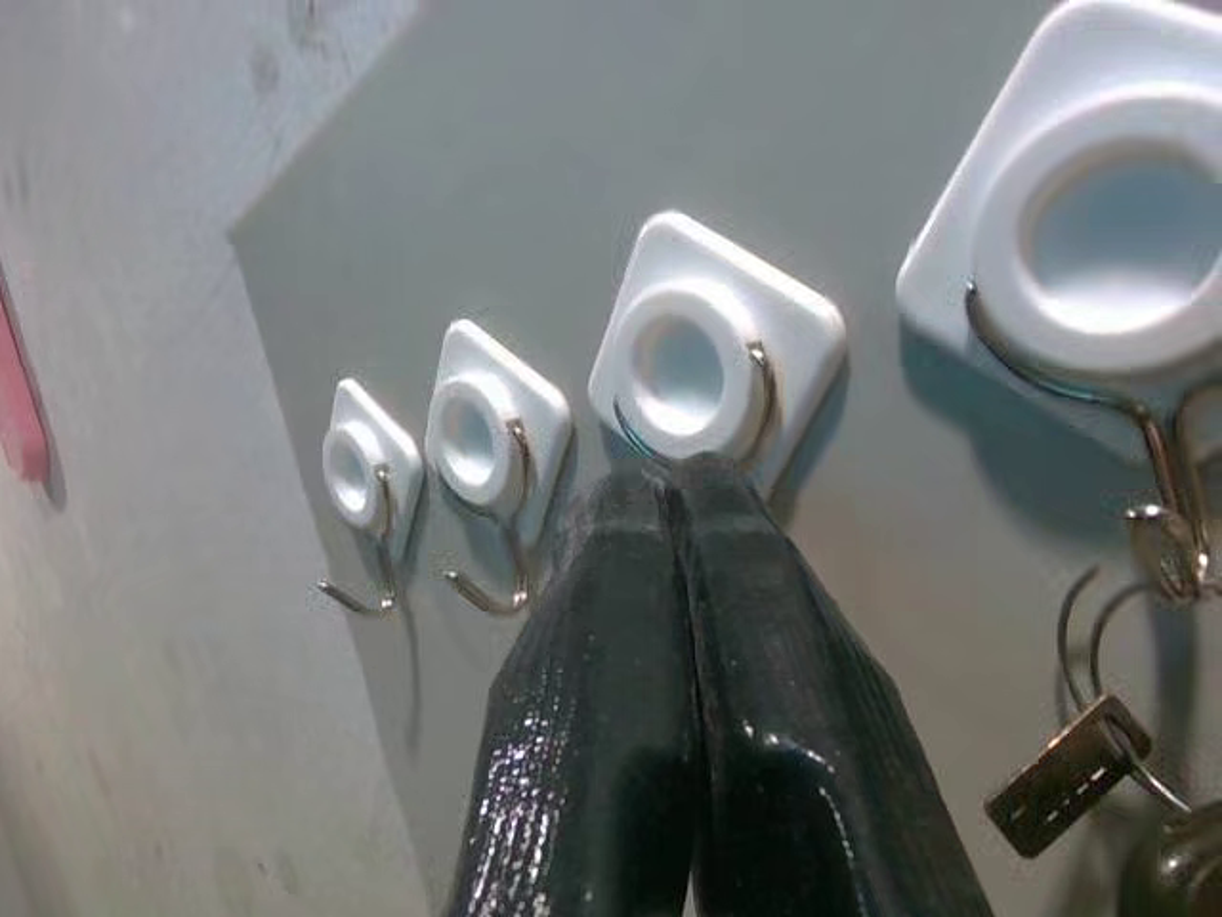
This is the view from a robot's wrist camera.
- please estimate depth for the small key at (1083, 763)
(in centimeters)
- 9.8 centimeters.
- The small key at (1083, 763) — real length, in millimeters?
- 22 millimeters.
